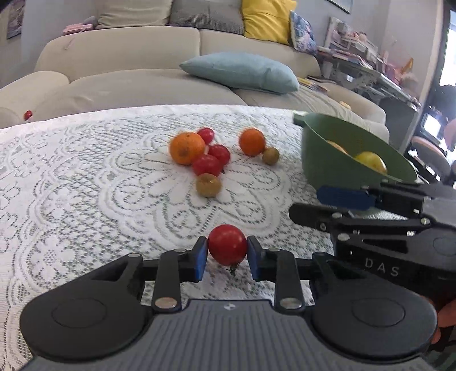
How broad is the small brown fruit seen at (208, 183)?
[A] 0.051 metres
[B] 0.015 metres
[C] 0.028 metres
[C]
Please report the distance between the lens and the green bowl seen at (325, 165).
[A] 0.132 metres
[B] 0.228 metres
[B]
How far away does the small brown fruit seen at (208, 183) sit from the point where this was shot?
[A] 0.224 metres
[B] 0.062 metres
[C] 0.118 metres
[A]
